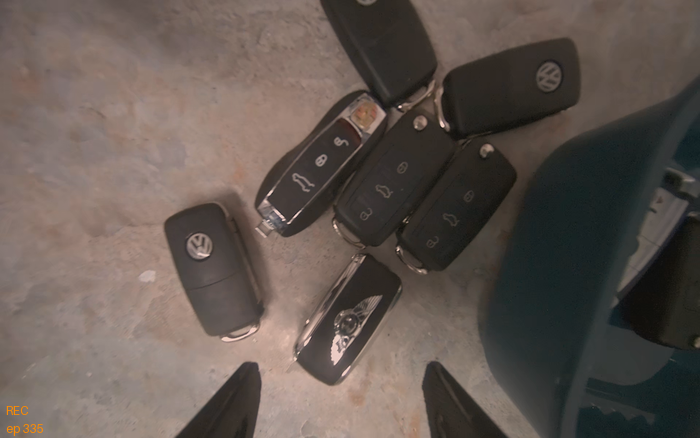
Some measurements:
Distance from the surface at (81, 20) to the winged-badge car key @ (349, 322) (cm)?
21 cm
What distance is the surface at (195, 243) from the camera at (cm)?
12 cm
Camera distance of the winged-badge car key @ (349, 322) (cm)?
13 cm
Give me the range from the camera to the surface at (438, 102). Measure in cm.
12 cm
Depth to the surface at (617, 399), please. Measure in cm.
15 cm
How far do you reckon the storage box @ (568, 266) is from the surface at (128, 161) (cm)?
21 cm
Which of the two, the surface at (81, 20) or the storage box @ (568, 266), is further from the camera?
the surface at (81, 20)
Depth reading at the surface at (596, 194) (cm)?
9 cm
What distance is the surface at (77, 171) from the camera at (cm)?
14 cm
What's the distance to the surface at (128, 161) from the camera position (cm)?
14 cm
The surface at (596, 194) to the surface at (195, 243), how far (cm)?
17 cm
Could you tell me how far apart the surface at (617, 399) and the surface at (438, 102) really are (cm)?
20 cm
